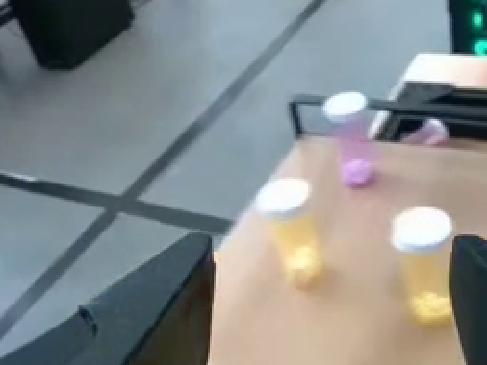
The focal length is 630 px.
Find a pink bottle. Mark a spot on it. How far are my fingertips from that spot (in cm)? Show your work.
Where the fingertips would meet: at (344, 265), depth ≈ 11.0 cm
Pink bottle: at (345, 110), depth ≈ 39.0 cm
Forward = object depth - fingertip depth = 39.0 - 11.0 = 28.0 cm
Right of the fingertips ≈ 2.7 cm
Down from the fingertips ≈ -4.8 cm
Distance = √(forward² + right² + down²) = √(28.0² + 2.7² + (-4.8)²) = 28.5 cm
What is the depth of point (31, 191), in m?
2.34
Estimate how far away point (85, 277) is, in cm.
188.1
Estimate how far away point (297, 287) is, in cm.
35.7
